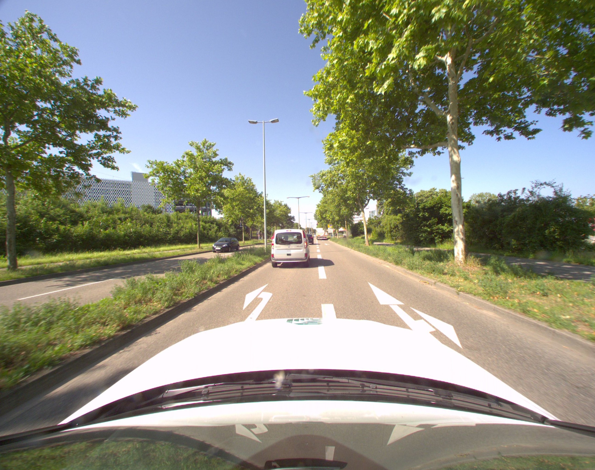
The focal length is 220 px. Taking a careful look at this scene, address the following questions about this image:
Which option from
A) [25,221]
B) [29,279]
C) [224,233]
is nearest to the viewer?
[29,279]

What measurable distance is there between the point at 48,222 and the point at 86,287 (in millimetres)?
23356

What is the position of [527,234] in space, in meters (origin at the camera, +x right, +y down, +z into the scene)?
(12.60, 0.04, 12.40)

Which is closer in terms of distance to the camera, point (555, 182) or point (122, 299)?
point (122, 299)

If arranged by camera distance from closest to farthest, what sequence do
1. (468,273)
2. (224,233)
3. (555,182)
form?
(468,273), (555,182), (224,233)

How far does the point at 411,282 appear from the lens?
21.9ft

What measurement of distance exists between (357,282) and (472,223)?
14.3 meters

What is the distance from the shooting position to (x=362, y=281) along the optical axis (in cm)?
698

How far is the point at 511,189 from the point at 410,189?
9.48 m

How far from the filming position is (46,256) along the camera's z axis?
18.4 m

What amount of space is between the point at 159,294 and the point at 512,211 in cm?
1990

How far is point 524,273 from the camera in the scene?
7001 mm

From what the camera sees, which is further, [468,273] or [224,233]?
[224,233]

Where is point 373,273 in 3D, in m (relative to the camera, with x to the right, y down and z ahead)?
(2.65, 1.46, 8.27)

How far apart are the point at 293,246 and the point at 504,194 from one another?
16733 mm

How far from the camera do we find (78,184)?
12.2 meters

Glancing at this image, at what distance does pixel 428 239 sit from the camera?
920 inches

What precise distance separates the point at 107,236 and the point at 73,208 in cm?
802

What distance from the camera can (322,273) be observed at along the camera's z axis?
852 centimetres

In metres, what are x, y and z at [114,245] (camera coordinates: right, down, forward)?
(-21.40, 1.30, 25.50)

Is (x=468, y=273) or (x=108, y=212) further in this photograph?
(x=108, y=212)

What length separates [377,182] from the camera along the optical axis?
20.2 metres

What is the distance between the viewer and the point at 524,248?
12732mm
